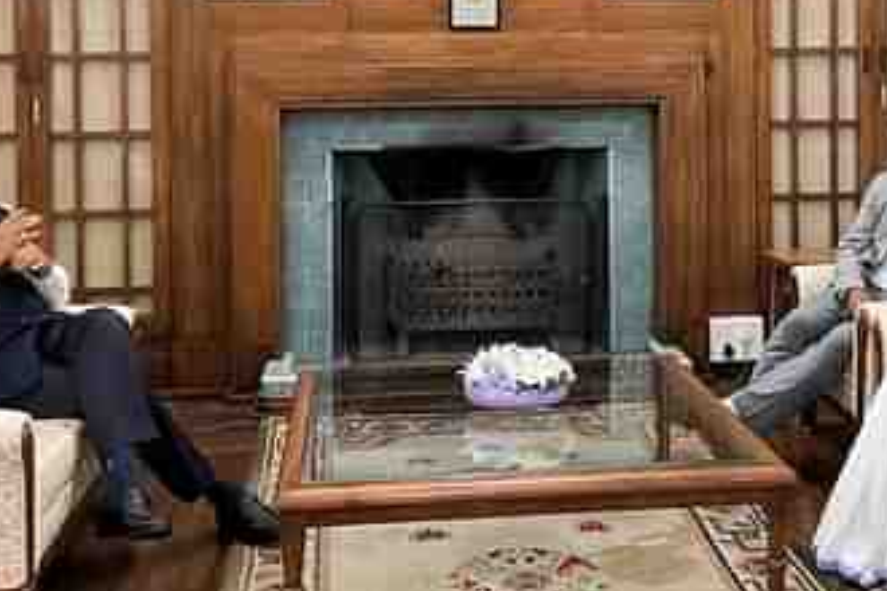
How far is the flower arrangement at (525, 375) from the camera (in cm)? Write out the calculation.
Opposite edges: (460, 378), (575, 372)
True size ≈ 29.5 cm
Size in pixels = √((575 - 460)² + (378 - 372)²) = 115 px
Focal length ≈ 1410 px
Distance = focal length · true size / size in pixels = 1410 · 29.5 / 115 = 361.7 cm
